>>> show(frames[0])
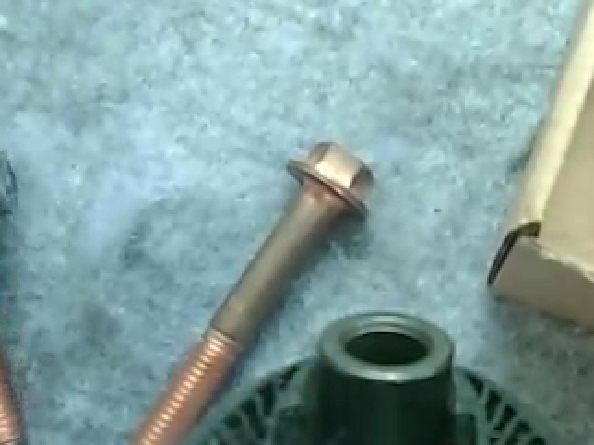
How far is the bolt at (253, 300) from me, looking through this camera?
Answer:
About 17.4 cm
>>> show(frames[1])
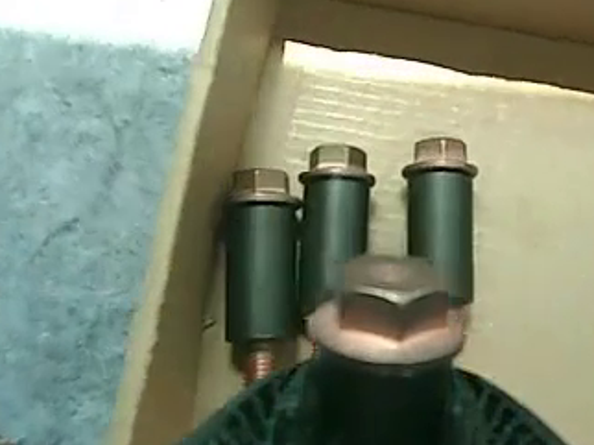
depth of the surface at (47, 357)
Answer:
About 22.8 cm
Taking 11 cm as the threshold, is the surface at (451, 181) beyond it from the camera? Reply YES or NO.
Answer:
YES
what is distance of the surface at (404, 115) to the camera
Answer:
About 23.8 cm
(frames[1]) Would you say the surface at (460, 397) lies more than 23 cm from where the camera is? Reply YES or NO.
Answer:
NO
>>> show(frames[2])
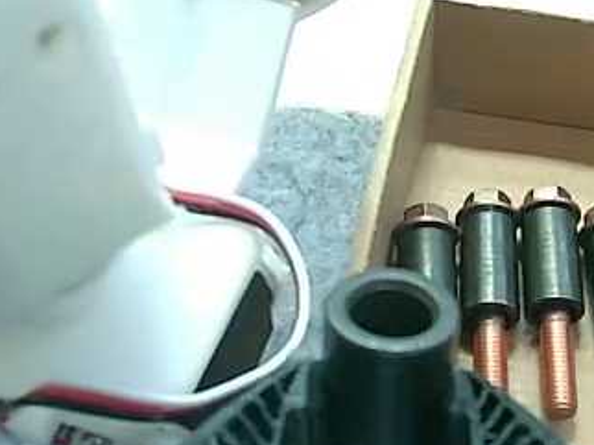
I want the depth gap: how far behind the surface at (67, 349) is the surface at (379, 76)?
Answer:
About 17.4 cm
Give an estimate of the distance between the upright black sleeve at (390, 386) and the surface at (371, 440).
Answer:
About 1.0 cm
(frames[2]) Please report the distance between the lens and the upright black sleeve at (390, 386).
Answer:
About 10.5 cm
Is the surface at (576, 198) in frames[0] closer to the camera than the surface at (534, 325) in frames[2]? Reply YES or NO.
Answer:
YES
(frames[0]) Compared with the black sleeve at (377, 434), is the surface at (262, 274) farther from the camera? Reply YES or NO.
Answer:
YES
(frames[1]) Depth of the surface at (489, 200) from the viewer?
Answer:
About 23.2 cm
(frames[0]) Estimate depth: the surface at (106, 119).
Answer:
About 19.7 cm
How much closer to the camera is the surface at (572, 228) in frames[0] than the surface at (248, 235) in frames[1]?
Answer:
3.7 cm
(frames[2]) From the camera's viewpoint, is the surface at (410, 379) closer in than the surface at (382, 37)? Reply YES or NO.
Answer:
YES
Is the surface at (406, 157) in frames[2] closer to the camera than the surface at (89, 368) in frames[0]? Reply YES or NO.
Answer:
NO
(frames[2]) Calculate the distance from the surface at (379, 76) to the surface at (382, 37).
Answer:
About 2.3 cm
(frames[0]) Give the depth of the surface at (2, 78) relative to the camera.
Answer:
About 20.3 cm
